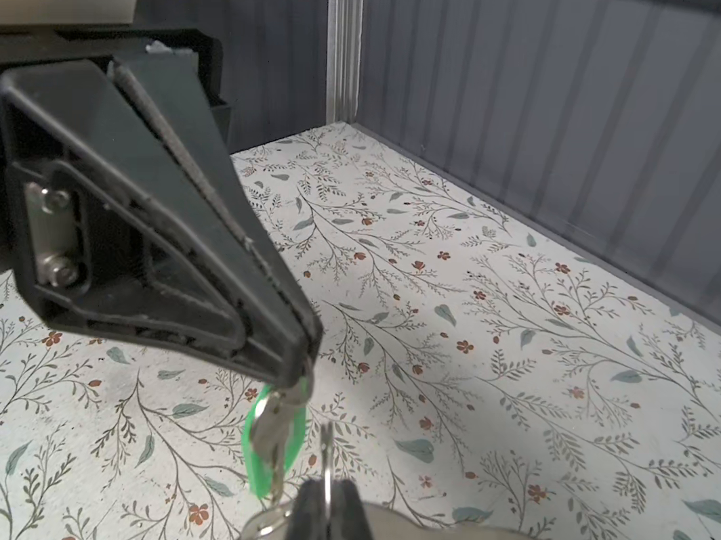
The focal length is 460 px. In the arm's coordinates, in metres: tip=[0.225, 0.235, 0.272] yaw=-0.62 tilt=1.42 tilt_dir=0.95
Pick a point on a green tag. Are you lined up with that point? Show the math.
Green tag: pixel (293, 436)
Spot straight below the gripper: below the picture
Gap right in the picture ≈ -0.008 m
Gap up in the picture ≈ 0.020 m
Picture right, in the arm's axes = (cos(yaw), sin(yaw)) = (cos(-0.62), sin(-0.62)) = (0.814, -0.581)
Picture up, in the arm's axes = (-sin(yaw), cos(yaw)) = (0.581, 0.814)
Move = gap right · picture right + gap up · picture up = -0.008 · (0.814, -0.581) + 0.020 · (0.581, 0.814) = (0.005, 0.021) m
Target = tip + move = (0.225, 0.235) + (0.005, 0.021) = (0.230, 0.256) m
Distance to move = √(0.005² + 0.021²) = 0.022 m
Lined up (within 0.02 m)? 0.022 ≥ 0.02, so no
